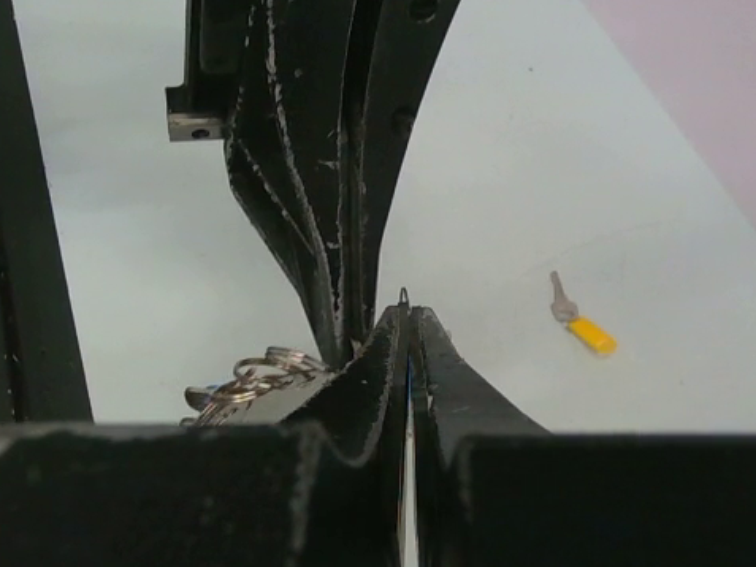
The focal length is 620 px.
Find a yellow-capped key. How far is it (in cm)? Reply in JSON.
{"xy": [595, 339], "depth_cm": 54.3}
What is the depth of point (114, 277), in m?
0.453
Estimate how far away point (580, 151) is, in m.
0.685
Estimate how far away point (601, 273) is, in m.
0.599
